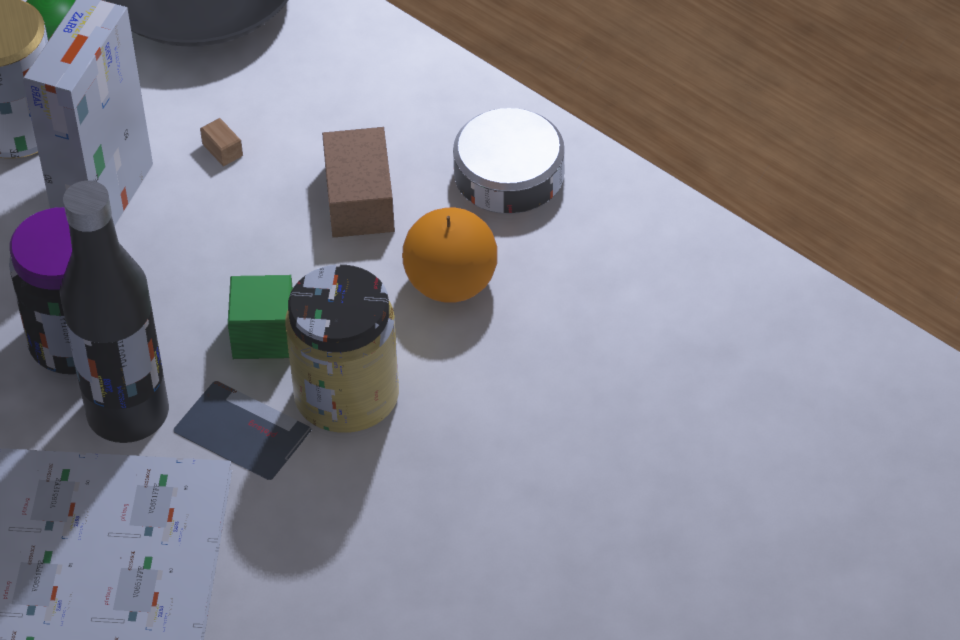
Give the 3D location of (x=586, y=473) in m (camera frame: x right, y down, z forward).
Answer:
(0.075, 0.108, 1.955)

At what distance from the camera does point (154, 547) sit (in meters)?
1.908

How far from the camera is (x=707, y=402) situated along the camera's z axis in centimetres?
199.3

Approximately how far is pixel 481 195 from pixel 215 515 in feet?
1.121

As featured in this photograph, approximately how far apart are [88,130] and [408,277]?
0.841ft

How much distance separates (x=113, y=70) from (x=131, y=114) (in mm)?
62

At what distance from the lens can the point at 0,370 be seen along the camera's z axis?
202.3cm

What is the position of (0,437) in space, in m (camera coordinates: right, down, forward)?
(-0.344, 0.084, 1.985)

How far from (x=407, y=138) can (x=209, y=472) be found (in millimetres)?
354

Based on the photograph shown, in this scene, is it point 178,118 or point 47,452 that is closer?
point 47,452

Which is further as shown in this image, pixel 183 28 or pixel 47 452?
pixel 183 28

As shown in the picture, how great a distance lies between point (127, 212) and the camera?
2.118 metres

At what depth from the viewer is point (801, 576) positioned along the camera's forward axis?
1897 mm

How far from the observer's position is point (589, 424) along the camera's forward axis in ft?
6.503

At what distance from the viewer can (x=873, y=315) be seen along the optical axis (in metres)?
2.040

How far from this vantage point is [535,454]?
1966 mm
